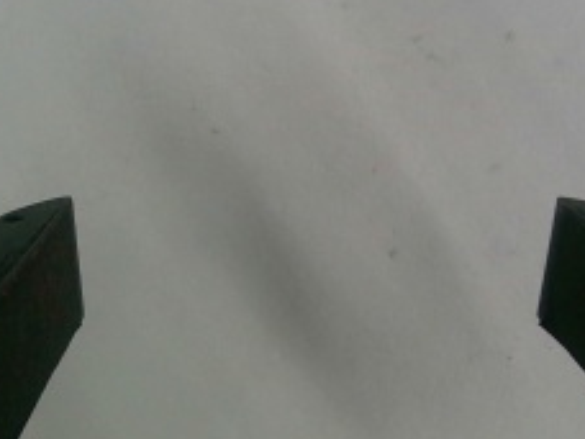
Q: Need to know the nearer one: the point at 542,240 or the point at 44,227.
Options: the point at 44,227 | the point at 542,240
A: the point at 44,227
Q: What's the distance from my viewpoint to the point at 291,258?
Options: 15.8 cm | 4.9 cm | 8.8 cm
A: 15.8 cm
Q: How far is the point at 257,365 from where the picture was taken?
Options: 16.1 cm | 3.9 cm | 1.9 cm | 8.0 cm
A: 16.1 cm
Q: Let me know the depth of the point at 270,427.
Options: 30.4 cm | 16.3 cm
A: 16.3 cm
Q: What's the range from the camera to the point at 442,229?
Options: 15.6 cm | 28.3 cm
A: 15.6 cm
